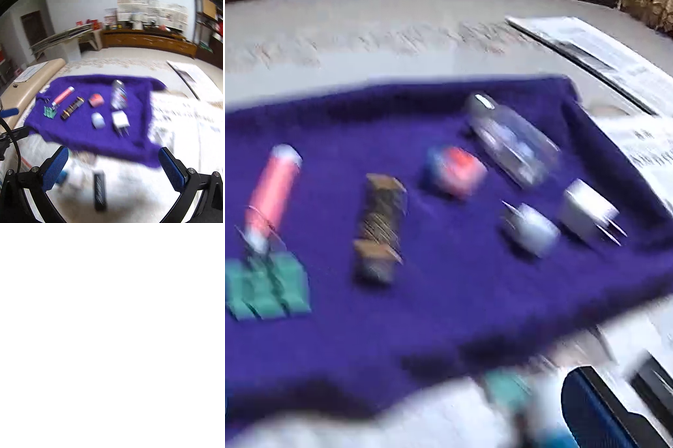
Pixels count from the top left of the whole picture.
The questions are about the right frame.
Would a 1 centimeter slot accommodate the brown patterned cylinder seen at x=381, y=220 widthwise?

No

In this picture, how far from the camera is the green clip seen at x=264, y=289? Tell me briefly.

20.6 centimeters from the camera.

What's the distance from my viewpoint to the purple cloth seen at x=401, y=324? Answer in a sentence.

It's 21.3 centimeters away.

